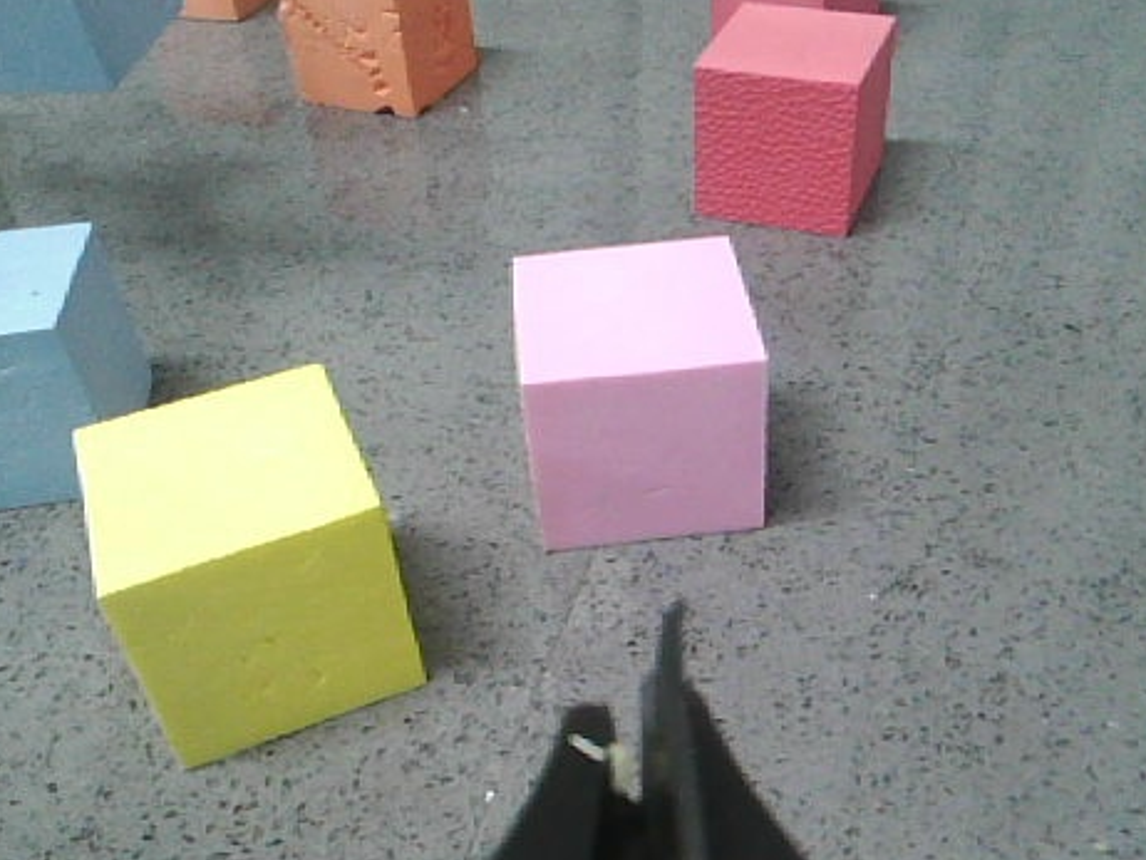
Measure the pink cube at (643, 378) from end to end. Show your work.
Actual size ≈ 8.1 cm
Edges: (629, 247), (660, 535)
Size in pixels = √((660 - 629)² + (535 - 247)²) = 290 px
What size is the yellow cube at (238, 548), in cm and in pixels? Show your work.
Actual size ≈ 8.3 cm
Edges: (189, 400), (298, 727)
Size in pixels = √((298 - 189)² + (727 - 400)²) = 345 px
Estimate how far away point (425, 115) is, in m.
0.555
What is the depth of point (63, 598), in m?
0.336
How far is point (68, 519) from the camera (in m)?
0.361
